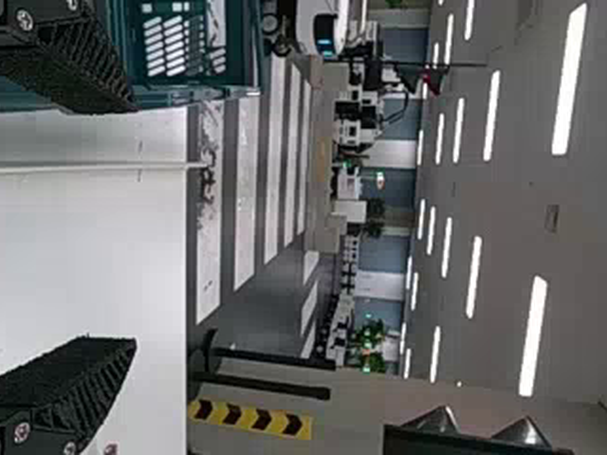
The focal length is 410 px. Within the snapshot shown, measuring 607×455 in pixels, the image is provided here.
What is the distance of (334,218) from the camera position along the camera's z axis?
811.5cm

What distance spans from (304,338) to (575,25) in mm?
6094

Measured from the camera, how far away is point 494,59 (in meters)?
6.16

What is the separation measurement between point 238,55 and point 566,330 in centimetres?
381.8

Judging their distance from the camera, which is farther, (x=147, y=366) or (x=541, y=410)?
(x=541, y=410)

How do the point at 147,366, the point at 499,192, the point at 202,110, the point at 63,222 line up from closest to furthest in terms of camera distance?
the point at 63,222 → the point at 147,366 → the point at 202,110 → the point at 499,192

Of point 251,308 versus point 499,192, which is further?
point 499,192

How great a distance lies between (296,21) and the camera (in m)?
3.42

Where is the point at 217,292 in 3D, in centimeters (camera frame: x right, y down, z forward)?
(-63.3, 47.9, 298.7)

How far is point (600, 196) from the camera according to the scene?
10.136 ft

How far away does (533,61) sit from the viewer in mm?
4629

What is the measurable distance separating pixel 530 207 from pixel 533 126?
34.91 inches

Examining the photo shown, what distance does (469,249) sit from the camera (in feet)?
22.20

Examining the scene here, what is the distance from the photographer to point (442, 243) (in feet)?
29.36

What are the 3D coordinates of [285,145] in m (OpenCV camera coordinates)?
(-0.218, -0.974, 4.849)

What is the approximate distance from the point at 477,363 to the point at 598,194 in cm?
339.4

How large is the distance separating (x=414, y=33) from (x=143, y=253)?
1367.6 cm

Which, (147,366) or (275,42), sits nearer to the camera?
(147,366)

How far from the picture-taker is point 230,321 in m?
3.34

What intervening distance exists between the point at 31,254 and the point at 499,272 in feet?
18.12

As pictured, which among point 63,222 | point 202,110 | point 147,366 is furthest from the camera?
point 202,110

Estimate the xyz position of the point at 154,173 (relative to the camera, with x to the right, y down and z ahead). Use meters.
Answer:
(-0.210, -0.076, 0.571)

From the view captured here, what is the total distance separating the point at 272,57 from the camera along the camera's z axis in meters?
3.98
